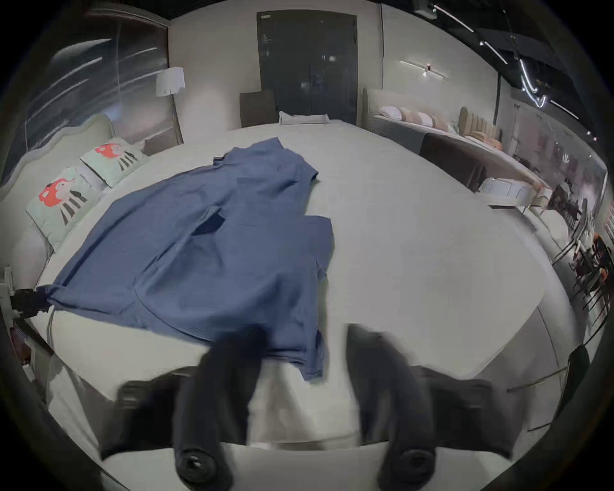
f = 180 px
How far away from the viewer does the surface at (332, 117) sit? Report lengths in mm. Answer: 2376 mm.
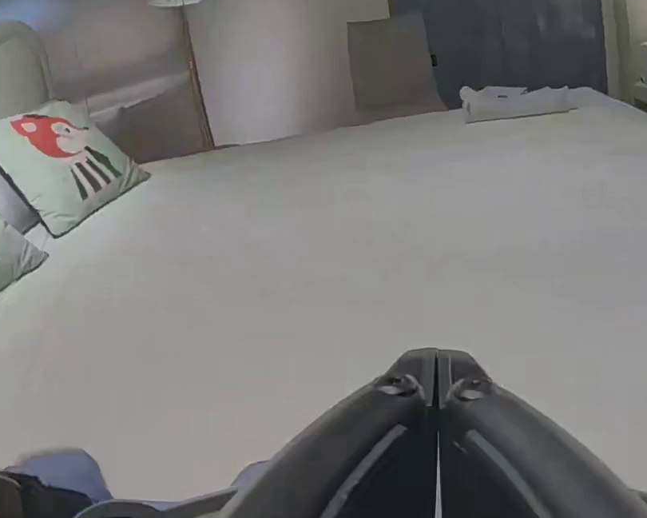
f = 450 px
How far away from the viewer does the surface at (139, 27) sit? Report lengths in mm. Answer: 2271 mm.
